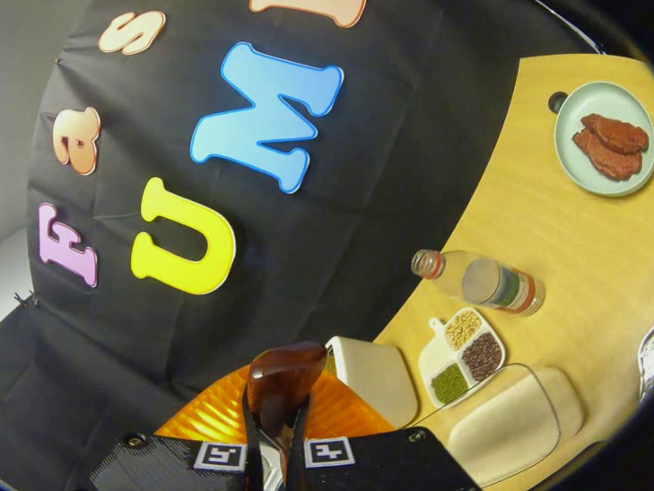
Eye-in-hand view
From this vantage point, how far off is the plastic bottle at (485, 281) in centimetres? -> 28.1
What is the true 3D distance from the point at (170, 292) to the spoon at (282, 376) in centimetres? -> 77.7
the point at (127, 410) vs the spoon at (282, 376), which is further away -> point at (127, 410)
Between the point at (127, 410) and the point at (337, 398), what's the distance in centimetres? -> 122.0
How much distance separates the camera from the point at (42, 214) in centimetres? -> 63.9
